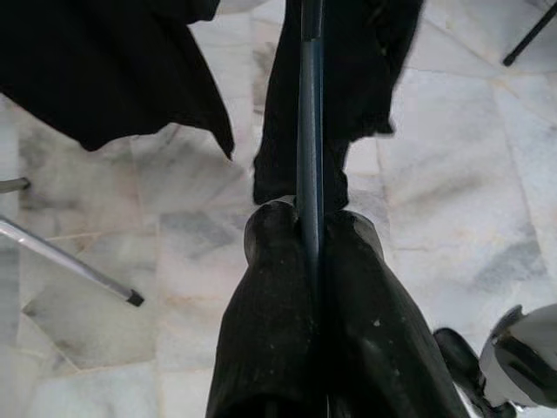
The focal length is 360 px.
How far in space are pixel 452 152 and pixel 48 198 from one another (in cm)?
102.7

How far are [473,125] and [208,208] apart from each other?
0.703 metres

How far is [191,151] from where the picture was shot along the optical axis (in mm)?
916

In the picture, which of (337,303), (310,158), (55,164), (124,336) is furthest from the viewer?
(55,164)

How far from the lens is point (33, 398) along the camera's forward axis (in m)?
0.745

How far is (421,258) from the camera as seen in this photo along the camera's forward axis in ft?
2.585

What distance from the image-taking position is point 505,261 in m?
0.777

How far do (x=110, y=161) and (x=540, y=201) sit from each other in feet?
3.495

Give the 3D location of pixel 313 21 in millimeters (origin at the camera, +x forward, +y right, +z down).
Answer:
(93, 9, -50)

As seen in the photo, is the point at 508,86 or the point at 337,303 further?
the point at 508,86

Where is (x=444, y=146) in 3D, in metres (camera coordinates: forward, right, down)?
(0.877, 0.407, -0.155)

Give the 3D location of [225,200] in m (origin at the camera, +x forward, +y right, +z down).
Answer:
(0.866, -0.137, -0.020)

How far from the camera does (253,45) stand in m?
1.014

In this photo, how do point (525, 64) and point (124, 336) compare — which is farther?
point (525, 64)

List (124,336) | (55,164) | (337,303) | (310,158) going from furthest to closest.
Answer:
(55,164), (124,336), (310,158), (337,303)

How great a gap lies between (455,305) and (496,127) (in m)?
0.469

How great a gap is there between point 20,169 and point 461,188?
112.7 centimetres

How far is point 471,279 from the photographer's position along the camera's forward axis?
76.7cm

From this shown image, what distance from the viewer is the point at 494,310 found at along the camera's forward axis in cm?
74.5

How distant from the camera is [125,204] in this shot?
34.55 inches

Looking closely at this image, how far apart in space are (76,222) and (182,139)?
1.097 ft

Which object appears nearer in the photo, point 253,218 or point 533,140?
point 253,218

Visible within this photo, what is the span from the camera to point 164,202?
0.874 meters
